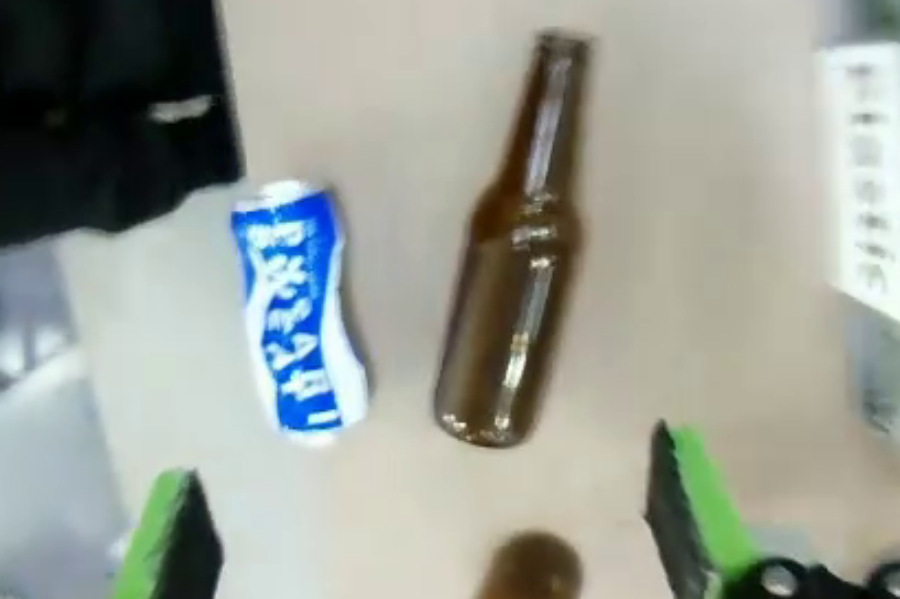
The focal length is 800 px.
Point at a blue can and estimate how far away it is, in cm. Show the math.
Pixel: (311, 377)
Endpoints: (244, 320), (340, 305)
Size in pixels = √((340 - 244)² + (320 - 305)²) = 97 px
Real size ≈ 5.0 cm
Distance = focal length × real size / size in pixels = 800 × 5.0 / 97 = 41.2 cm
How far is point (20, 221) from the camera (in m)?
0.436
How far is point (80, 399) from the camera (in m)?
1.755
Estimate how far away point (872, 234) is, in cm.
29.0
